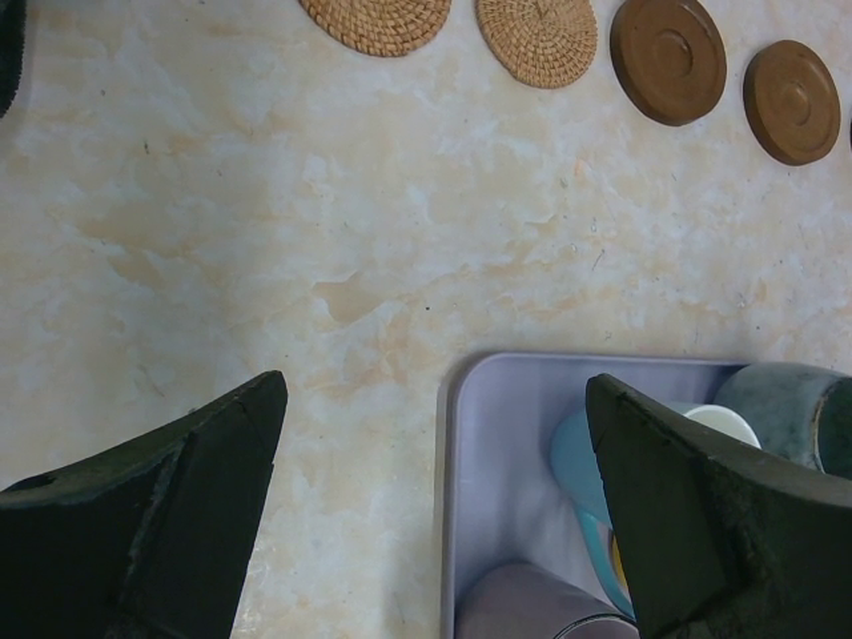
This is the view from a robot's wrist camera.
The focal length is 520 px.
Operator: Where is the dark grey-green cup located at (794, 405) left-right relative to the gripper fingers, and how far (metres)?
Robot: 0.230 metres right
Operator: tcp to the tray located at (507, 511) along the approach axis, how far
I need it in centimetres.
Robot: 4.1 centimetres
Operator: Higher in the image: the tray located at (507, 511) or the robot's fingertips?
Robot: the robot's fingertips
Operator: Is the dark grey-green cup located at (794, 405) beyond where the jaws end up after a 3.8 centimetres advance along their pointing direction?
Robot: yep
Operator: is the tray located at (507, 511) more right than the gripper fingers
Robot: yep
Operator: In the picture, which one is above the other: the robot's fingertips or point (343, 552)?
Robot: the robot's fingertips
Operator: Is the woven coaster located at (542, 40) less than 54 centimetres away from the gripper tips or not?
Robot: yep
